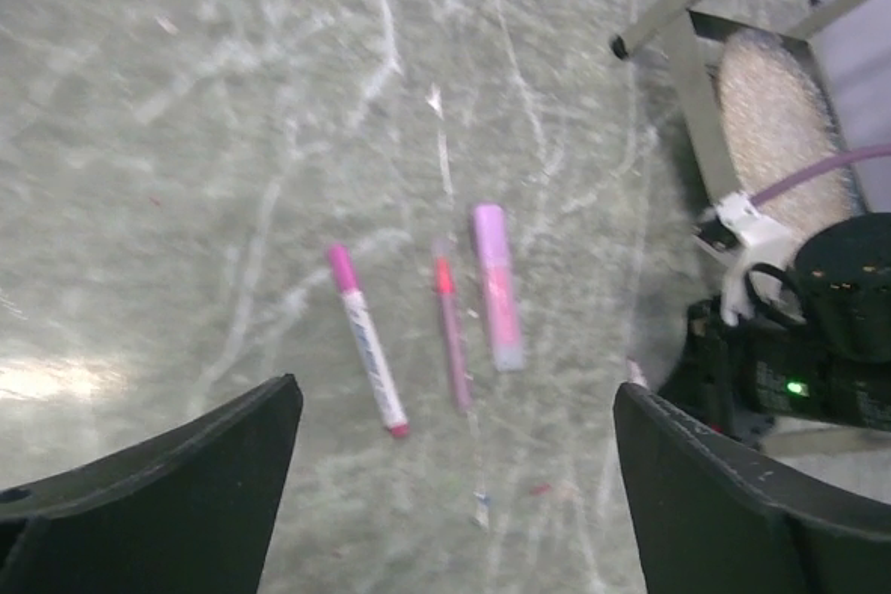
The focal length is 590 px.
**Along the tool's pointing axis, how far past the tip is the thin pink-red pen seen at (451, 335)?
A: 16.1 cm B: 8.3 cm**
A

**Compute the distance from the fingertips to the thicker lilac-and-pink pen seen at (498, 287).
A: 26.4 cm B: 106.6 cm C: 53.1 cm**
A

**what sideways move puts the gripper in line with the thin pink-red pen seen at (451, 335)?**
left 1.5 cm

